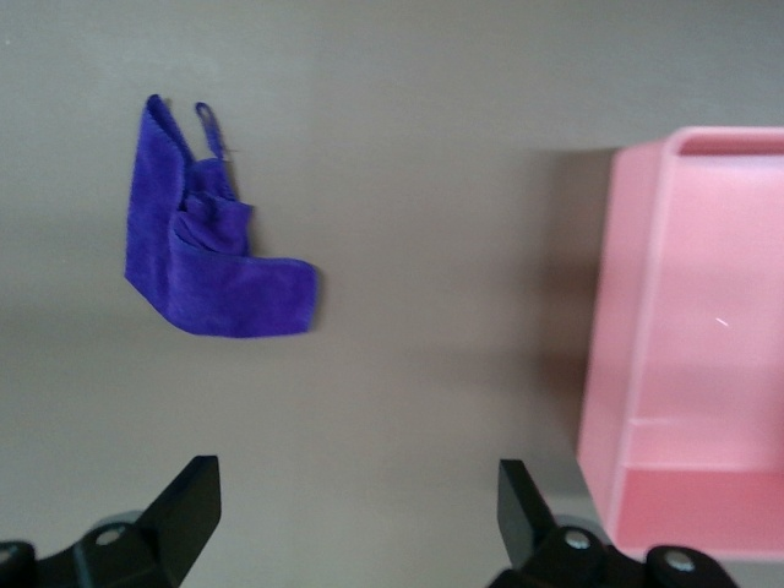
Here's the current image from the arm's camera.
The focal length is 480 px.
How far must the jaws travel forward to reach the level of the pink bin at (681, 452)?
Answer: 27.7 cm
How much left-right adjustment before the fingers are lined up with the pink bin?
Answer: Right 29.2 cm
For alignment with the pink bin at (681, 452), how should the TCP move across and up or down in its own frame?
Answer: Right 29.2 cm, down 12.6 cm
